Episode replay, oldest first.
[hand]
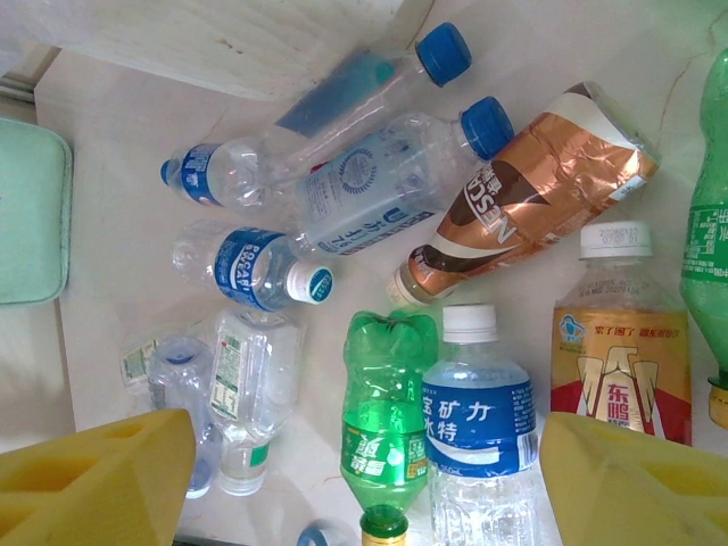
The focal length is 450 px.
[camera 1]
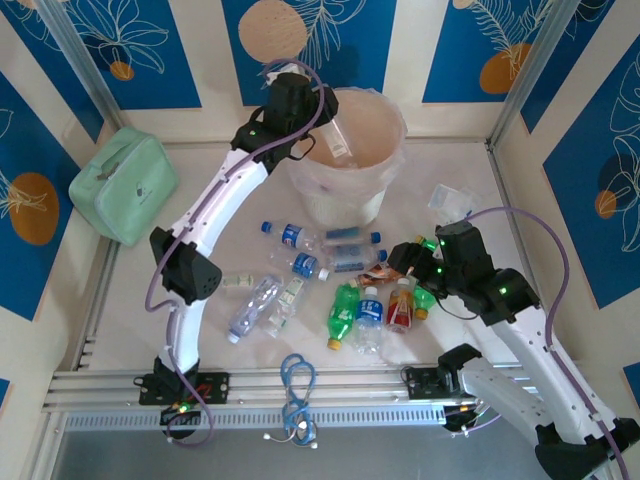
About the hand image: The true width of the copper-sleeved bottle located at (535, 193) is 5.3 cm.
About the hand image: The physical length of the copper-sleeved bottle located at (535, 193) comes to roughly 14.6 cm.
